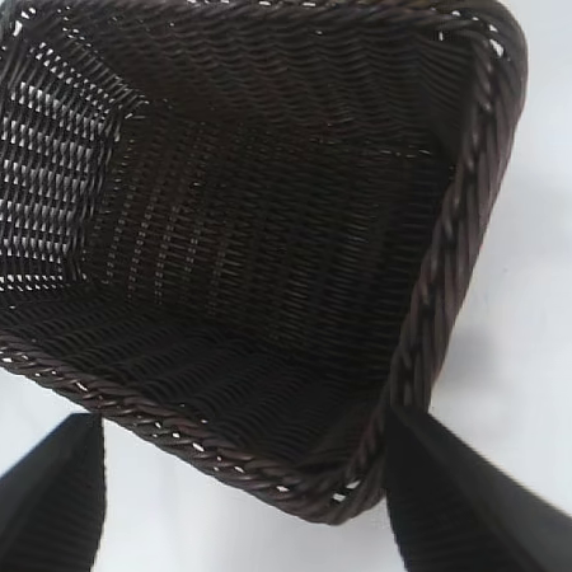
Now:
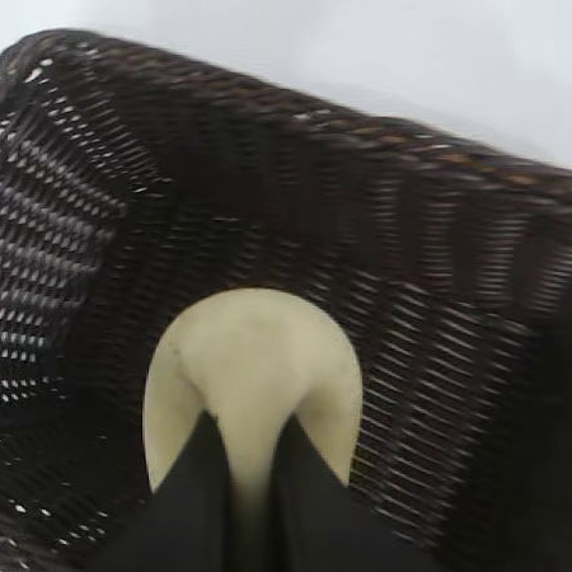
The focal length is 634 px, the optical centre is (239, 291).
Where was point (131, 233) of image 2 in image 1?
[124, 151]
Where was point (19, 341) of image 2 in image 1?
[46, 246]
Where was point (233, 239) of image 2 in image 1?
[197, 137]
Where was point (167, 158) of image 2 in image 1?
[130, 80]
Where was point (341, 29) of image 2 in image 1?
out of view
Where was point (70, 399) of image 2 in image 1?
[92, 288]
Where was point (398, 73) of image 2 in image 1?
out of view
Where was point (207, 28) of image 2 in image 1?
out of view
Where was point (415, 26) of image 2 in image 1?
out of view
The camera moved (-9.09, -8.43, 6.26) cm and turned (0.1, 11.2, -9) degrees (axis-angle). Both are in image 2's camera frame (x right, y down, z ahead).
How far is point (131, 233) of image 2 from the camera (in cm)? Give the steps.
In image 1: (124, 151)
Lens distortion: small
With the camera's turn undone = (124, 151) rotated by (-0.1, -11.2, 9) degrees = (15, 118)
Parallax in x = 15 - 131 = -116 px
Pixels from centre = 15 - 239 = -224 px
Depth = (focal length * move right - pixels from centre * move ahead) / parallax = (634 * (-9.09) - (-224) * 6.26) / (-116) = (-5763.06 - (-1402.24)) / (-116) = -4360.82 / (-116) = 37.6 cm
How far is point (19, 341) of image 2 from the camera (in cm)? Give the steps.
In image 1: (46, 246)
Lens distortion: small
With the camera's turn undone = (46, 246) rotated by (-0.1, -11.2, 9) degrees = (-89, 201)
Parallax in y = 201 - 341 = -140 px
Pixels from centre = 201 - 291 = -90 px
Depth = (focal length * move down - pixels from centre * move ahead) / parallax = (634 * (-8.43) - (-90) * 6.26) / (-140) = (-5344.62 - (-563.4)) / (-140) = -4781.22 / (-140) = 34.2 cm
